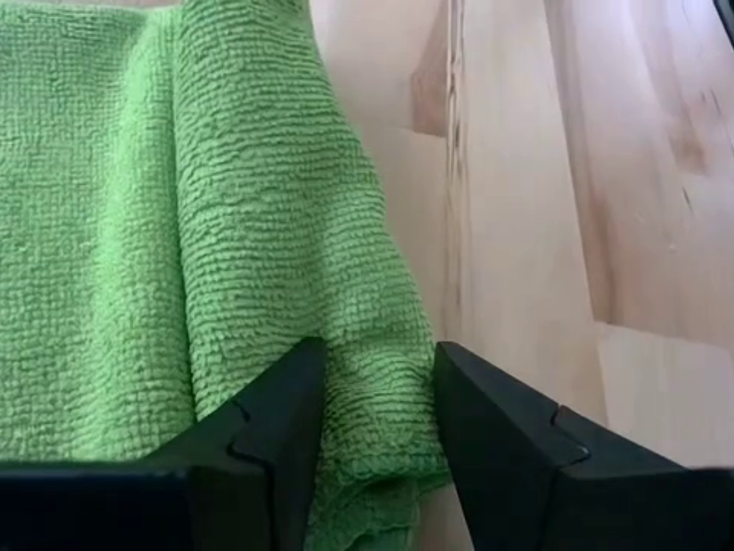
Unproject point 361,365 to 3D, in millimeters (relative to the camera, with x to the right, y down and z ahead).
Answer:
(-1, 18, 101)

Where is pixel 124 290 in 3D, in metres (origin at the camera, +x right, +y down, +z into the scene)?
(-0.053, 0.003, 0.105)

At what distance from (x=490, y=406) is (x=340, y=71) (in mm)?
118

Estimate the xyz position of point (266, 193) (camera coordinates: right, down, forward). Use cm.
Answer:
(-2.2, -1.8, 10.9)

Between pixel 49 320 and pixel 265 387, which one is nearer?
pixel 265 387

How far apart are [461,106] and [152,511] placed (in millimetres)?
151

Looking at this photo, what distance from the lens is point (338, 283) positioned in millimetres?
108

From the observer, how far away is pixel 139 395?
3.74 inches

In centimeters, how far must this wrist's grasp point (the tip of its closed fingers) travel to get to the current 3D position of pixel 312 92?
6.8

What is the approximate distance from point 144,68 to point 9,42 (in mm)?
38

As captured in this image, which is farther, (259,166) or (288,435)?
(259,166)

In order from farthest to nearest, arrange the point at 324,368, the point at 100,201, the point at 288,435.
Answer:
the point at 100,201 → the point at 324,368 → the point at 288,435

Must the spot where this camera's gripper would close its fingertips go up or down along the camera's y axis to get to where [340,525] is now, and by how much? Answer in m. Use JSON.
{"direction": "down", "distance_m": 0.030}

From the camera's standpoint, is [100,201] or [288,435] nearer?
[288,435]

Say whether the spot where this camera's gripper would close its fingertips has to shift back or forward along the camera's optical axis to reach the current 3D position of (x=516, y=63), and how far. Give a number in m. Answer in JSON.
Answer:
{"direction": "forward", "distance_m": 0.066}

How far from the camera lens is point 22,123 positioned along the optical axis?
12.3cm

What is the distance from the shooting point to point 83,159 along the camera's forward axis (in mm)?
123

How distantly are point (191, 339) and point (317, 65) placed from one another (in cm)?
7.4

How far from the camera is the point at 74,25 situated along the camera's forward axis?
0.136 m

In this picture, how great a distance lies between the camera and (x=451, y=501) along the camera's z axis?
0.374ft

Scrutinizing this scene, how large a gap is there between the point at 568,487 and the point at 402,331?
52 millimetres

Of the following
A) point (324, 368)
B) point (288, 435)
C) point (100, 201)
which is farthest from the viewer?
point (100, 201)

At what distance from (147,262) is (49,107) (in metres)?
0.058

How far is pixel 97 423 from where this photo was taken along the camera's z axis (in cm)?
9.6

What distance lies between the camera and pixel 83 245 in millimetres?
115

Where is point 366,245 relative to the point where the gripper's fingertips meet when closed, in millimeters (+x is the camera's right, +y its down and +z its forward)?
(-5, -27, 2)

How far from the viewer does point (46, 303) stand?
0.354ft
